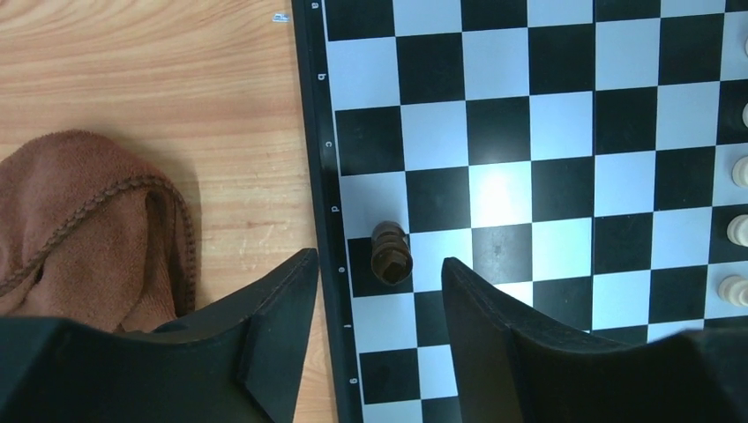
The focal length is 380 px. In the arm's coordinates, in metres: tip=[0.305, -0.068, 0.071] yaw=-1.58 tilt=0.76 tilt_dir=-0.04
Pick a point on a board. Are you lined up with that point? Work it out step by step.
Board: at (526, 127)
Where the gripper would land if it went straight down: (378, 261)
Offset right in the image ≈ 0.071 m
Offset up in the image ≈ 0.059 m
Image right, in the arm's axes = (cos(yaw), sin(yaw)) = (cos(-1.58), sin(-1.58)) = (-0.009, -1.000)
Image up, in the arm's axes = (-sin(yaw), cos(yaw)) = (1.000, -0.009)
Move = offset right × image right + offset up × image up = 0.071 × (-0.009, -1.000) + 0.059 × (1.000, -0.009) = (0.058, -0.072) m
Goal = tip + move = (0.305, -0.068) + (0.058, -0.072) = (0.363, -0.140) m
Length of the move = √(0.058² + (-0.072)²) = 0.092 m
Lined up (within 0.02 m)? 0.092 ≥ 0.02, so no
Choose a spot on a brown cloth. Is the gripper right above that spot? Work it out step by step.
Brown cloth: at (97, 238)
Where the gripper would land if it went straight down: (378, 261)
Offset right in the image ≈ -0.124 m
Offset up in the image ≈ 0.004 m
Image right, in the arm's axes = (cos(yaw), sin(yaw)) = (cos(-1.58), sin(-1.58)) = (-0.009, -1.000)
Image up, in the arm's axes = (-sin(yaw), cos(yaw)) = (1.000, -0.009)
Move = offset right × image right + offset up × image up = -0.124 × (-0.009, -1.000) + 0.004 × (1.000, -0.009) = (0.005, 0.124) m
Goal = tip + move = (0.305, -0.068) + (0.005, 0.124) = (0.310, 0.056) m
Length of the move = √(0.005² + 0.124²) = 0.124 m
Lined up (within 0.02 m)? 0.124 ≥ 0.02, so no
